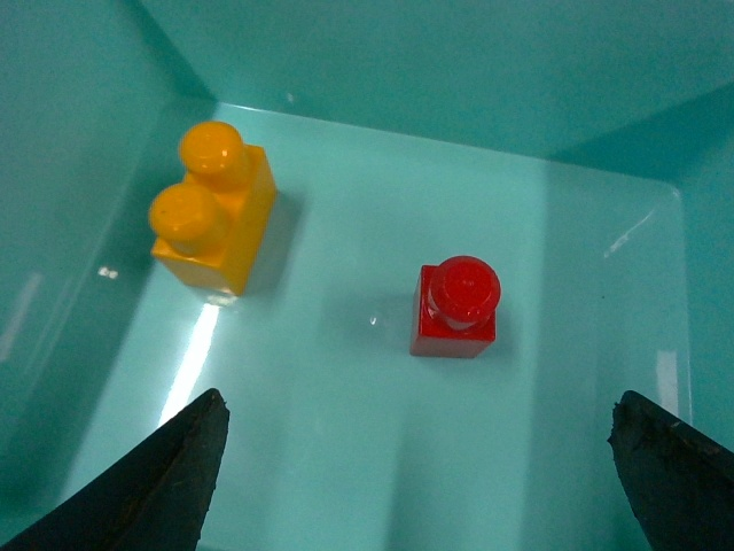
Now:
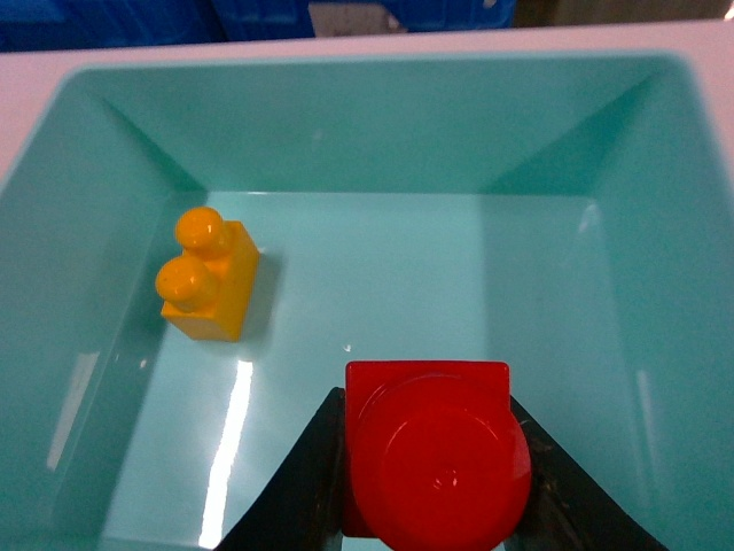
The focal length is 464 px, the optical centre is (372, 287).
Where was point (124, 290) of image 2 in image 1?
[103, 212]
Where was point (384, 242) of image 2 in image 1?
[429, 201]
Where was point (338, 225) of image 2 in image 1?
[376, 171]
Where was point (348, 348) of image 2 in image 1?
[374, 321]
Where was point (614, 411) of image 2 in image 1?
hidden
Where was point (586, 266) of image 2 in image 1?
[660, 267]
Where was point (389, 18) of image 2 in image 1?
out of view
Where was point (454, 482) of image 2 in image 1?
moved
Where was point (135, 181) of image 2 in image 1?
[129, 74]
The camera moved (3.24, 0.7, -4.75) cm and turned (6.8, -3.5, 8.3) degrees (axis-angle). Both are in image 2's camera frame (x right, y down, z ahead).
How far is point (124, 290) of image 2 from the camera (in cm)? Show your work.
Same point in image 1: (103, 212)
Lens distortion: small
With the camera's turn undone = (103, 212) rotated by (-6.8, 3.5, -8.3) degrees = (138, 305)
Shift in y = 305 − 290 = 15 px
Pixels from centre = 305 − 287 = 18 px
Depth = (focal length × move down − pixels from centre × move ahead) / shift = (464 × 0.7 − 18 × (-4.75)) / 15 = (324.8 − (-85.5)) / 15 = 410.3 / 15 = 27.4 cm
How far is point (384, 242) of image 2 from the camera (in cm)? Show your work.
Same point in image 1: (429, 201)
Lens distortion: small
With the camera's turn undone = (429, 201) rotated by (-6.8, 3.5, -8.3) degrees = (448, 247)
Shift in x = 448 − 384 = 64 px
Pixels from centre = 448 − 372 = 76 px
Depth = (focal length × move right − pixels from centre × move ahead) / shift = (464 × 3.24 − 76 × (-4.75)) / 64 = (1503.36 − (-361)) / 64 = 1864.36 / 64 = 29.1 cm
